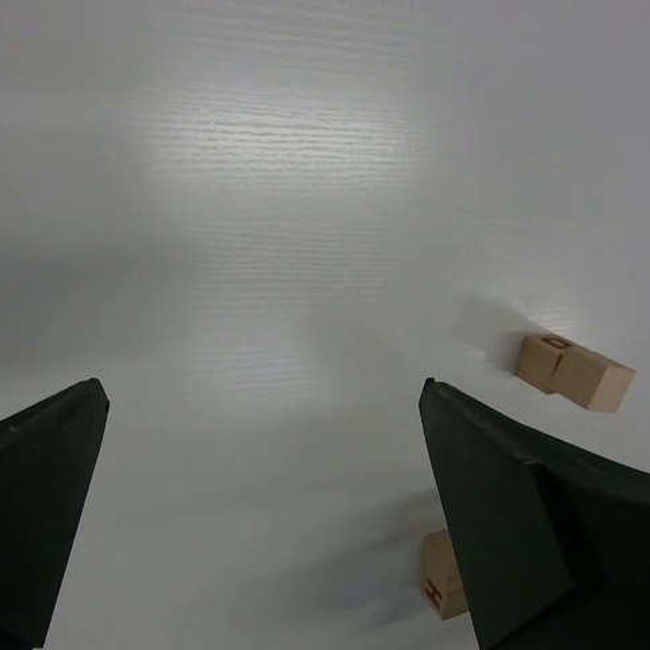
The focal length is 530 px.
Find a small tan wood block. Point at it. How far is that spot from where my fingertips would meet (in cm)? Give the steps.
Where the fingertips would meet: pixel (259, 391), depth ≈ 14.9 cm
Small tan wood block: pixel (443, 589), depth ≈ 38.9 cm
Ahead = object depth − fingertip depth = 38.9 − 14.9 = 24.0 cm
Right of the fingertips ≈ 12.4 cm
Down from the fingertips ≈ 17.6 cm
Total distance = √(ahead² + right² + down²) = √(24.0² + 12.4² + 17.6²) = 32.2 cm
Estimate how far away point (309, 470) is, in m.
0.332
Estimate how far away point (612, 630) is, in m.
0.068
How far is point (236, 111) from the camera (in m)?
0.239
